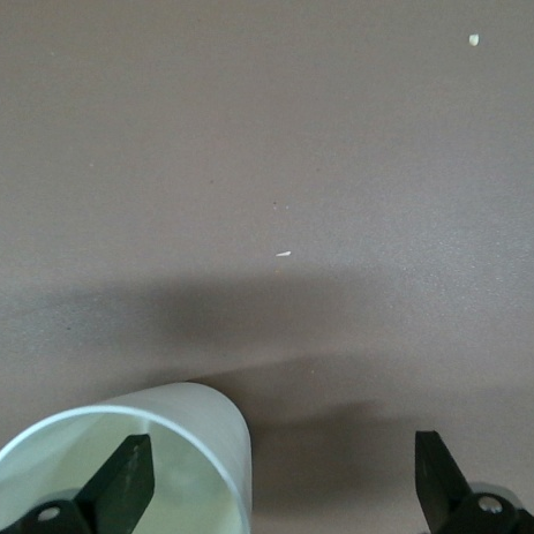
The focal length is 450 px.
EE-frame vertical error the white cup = 1.8 inches down
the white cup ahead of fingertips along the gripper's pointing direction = 1.0 inches
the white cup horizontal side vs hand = Left
